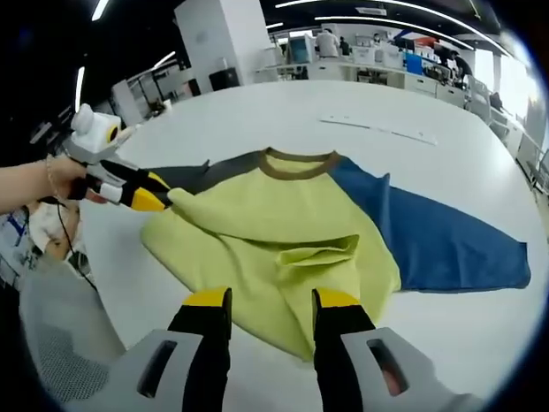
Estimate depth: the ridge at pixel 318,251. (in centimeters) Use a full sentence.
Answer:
The distance from the camera to the ridge at pixel 318,251 is 17.0 centimeters.
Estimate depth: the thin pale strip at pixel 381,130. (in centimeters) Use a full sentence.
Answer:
The distance from the camera to the thin pale strip at pixel 381,130 is 34.4 centimeters.
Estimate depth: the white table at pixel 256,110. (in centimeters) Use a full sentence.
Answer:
The distance from the camera to the white table at pixel 256,110 is 56.1 centimeters.
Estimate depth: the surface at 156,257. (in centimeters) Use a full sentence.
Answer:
The distance from the camera to the surface at 156,257 is 22.0 centimeters.
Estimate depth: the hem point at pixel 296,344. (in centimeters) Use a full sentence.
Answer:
The distance from the camera to the hem point at pixel 296,344 is 12.5 centimeters.
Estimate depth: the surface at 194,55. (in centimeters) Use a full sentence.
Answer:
The distance from the camera to the surface at 194,55 is 215.3 centimeters.
